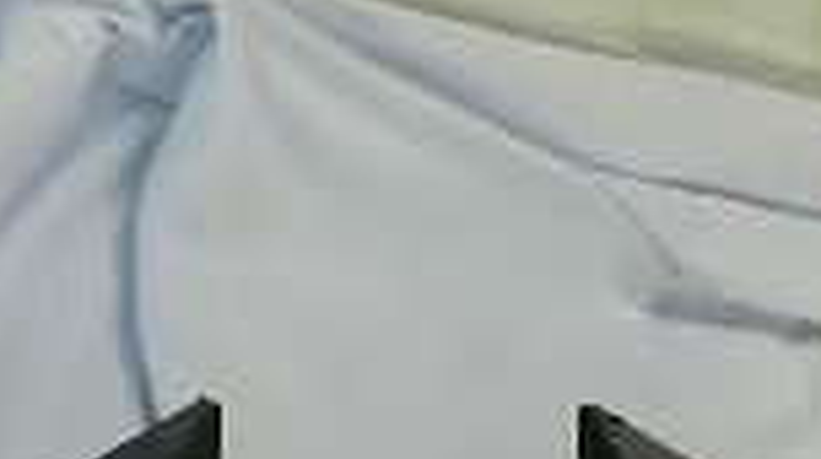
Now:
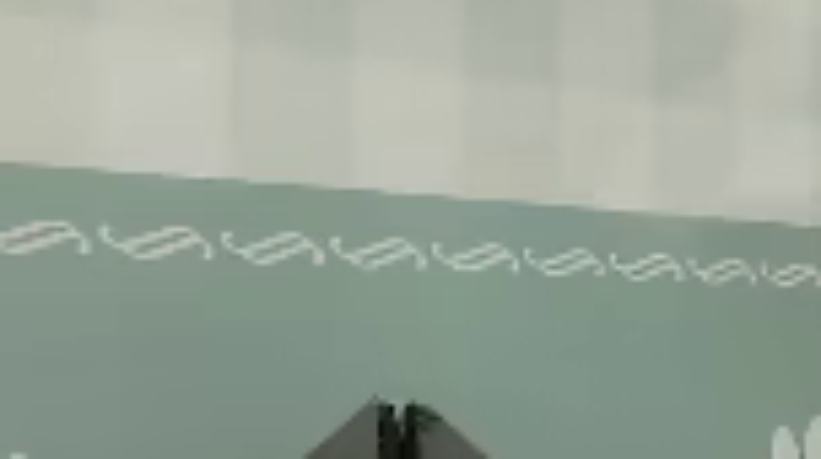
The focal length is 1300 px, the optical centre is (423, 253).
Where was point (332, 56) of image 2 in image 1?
out of view
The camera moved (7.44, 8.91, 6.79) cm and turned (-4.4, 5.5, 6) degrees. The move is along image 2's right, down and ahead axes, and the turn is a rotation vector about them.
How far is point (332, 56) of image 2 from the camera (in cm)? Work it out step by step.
Same point in image 1: out of view, so can't triangulate
Depth ≈ 38.4 cm
